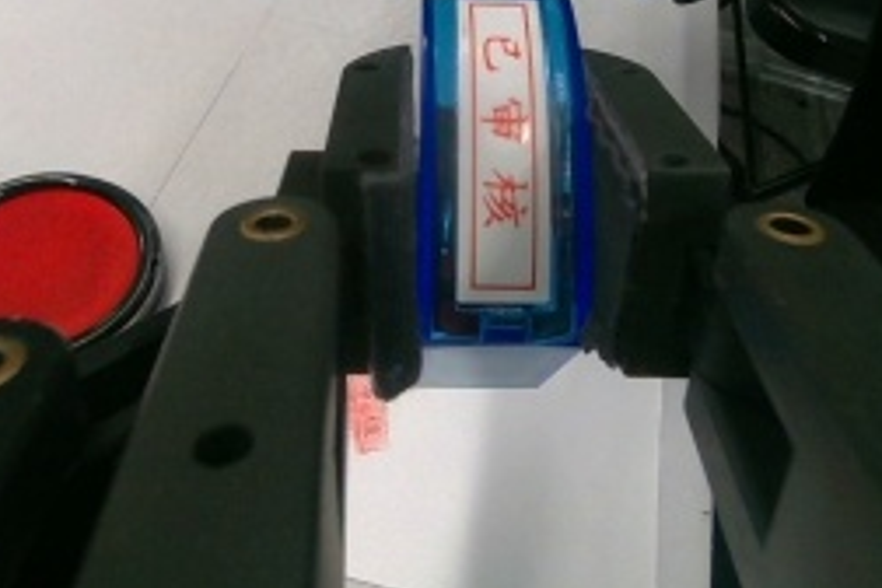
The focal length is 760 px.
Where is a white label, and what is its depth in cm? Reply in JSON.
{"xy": [502, 229], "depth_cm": 9.8}
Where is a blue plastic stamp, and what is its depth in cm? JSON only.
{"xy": [505, 131], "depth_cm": 10.1}
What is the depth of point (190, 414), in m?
0.055
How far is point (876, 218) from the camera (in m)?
0.320
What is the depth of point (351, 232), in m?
0.088
